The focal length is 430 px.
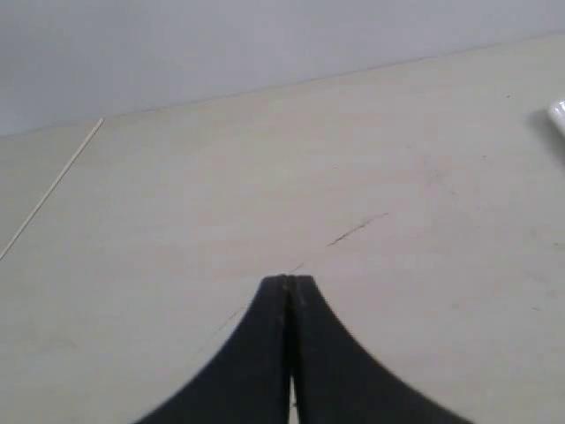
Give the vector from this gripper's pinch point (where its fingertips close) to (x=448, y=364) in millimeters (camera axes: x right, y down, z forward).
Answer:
(101, 74, 150)

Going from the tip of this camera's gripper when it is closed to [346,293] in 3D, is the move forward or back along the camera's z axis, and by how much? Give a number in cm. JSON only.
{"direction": "forward", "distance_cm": 20.9}

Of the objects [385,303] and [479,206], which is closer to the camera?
[385,303]

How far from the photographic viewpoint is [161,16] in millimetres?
600

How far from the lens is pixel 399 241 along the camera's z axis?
0.359m

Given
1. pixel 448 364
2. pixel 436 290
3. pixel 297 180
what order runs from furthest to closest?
pixel 297 180 > pixel 436 290 > pixel 448 364

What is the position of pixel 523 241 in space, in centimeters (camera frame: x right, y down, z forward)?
(18.4, 3.7, 33.4)

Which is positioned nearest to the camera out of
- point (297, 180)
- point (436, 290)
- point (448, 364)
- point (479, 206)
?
point (448, 364)

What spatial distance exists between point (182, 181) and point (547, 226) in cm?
36.4

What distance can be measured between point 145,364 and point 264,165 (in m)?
0.250

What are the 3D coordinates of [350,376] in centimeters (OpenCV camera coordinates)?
(1.1, 3.0, 7.0)

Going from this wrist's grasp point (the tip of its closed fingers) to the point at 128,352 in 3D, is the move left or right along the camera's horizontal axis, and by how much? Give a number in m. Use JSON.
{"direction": "left", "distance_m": 0.116}

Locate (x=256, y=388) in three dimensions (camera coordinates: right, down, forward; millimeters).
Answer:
(-4, 30, 67)

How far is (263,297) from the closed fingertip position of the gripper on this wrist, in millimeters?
20

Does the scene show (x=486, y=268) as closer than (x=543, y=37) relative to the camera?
Yes

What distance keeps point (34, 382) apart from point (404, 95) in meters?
0.491

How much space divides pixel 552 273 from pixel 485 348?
0.081 m

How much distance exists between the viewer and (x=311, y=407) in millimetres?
62

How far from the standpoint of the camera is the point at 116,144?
62.5 centimetres

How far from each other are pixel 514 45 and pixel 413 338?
498 millimetres

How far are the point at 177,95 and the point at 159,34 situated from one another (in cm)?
9.5

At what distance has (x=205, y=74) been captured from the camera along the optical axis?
65.4 centimetres

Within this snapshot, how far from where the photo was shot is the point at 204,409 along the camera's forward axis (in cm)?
6.2

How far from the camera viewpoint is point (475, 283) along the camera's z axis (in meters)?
0.312

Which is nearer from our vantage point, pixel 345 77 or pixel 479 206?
pixel 479 206

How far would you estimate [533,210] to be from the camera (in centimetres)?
35.6

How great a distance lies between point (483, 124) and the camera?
471mm
